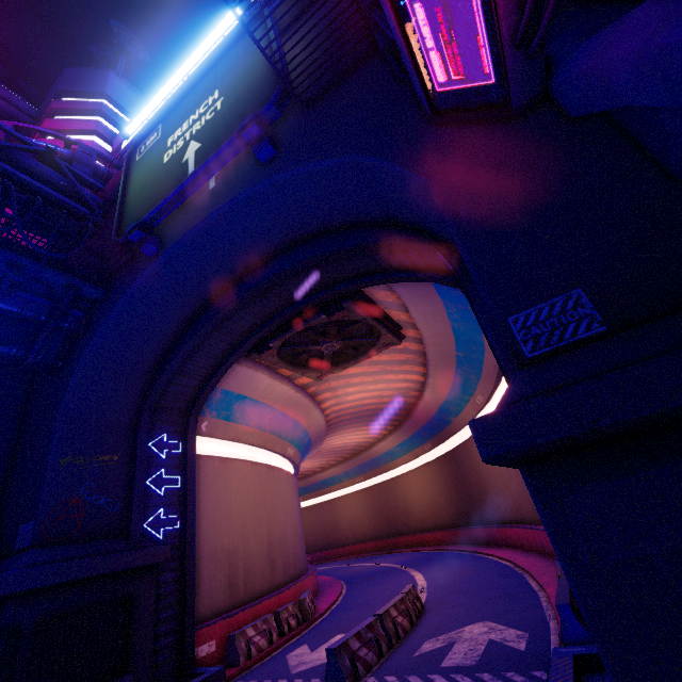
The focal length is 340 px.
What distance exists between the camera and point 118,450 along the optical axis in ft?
40.8

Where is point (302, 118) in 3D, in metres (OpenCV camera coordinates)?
(-1.03, -5.86, 9.00)

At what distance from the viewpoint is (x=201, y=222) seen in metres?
10.2

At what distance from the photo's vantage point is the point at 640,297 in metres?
3.89

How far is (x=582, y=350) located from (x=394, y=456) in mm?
39485

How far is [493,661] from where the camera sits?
8.06m

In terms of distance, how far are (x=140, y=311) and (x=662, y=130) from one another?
13664 mm

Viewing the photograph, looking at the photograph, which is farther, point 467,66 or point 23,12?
point 23,12

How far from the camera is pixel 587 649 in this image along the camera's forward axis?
260 inches

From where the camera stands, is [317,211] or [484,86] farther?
[317,211]

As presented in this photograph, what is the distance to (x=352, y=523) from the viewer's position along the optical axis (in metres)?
47.7

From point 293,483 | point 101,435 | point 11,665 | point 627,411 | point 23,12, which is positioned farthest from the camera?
point 23,12

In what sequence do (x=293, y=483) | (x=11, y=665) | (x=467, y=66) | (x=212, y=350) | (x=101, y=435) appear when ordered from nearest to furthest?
(x=467, y=66) < (x=11, y=665) < (x=101, y=435) < (x=212, y=350) < (x=293, y=483)

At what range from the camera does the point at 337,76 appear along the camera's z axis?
322 inches

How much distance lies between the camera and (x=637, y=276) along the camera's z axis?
397 cm

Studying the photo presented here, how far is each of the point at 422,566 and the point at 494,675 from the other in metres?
19.3

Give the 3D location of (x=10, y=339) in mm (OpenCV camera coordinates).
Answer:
(-10545, -51, 10867)

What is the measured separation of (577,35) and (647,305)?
13.5 ft

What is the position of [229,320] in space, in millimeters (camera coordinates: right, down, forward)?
(-4439, -828, 13594)

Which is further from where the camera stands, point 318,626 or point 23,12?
point 23,12

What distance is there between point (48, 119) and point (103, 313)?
902 inches

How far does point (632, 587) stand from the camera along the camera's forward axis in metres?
2.93

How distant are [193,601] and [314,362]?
10977 millimetres
